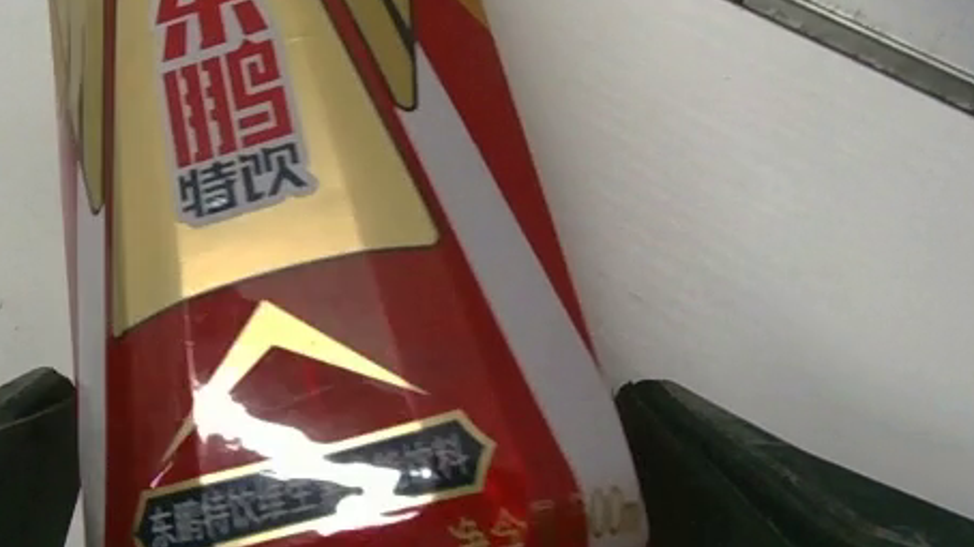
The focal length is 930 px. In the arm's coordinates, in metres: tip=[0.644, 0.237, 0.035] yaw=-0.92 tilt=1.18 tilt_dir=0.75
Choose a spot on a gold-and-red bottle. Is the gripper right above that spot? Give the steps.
Gold-and-red bottle: pixel (279, 155)
Going straight down, the gripper lands at: (348, 390)
Error right in the image ≈ 0.003 m
Error up in the image ≈ 0.022 m
Image right, in the arm's axes = (cos(yaw), sin(yaw)) = (cos(-0.92), sin(-0.92)) = (0.606, -0.796)
Image up, in the arm's axes = (-sin(yaw), cos(yaw)) = (0.796, 0.606)
Move = error right × image right + error up × image up = 0.003 × (0.606, -0.796) + 0.022 × (0.796, 0.606) = (0.019, 0.011) m
New position = tip + move = (0.644, 0.237) + (0.019, 0.011) = (0.663, 0.248) m
Length of the move = √(0.019² + 0.011²) = 0.022 m
Lined up (within 0.02 m)? 0.022 ≥ 0.02, so no
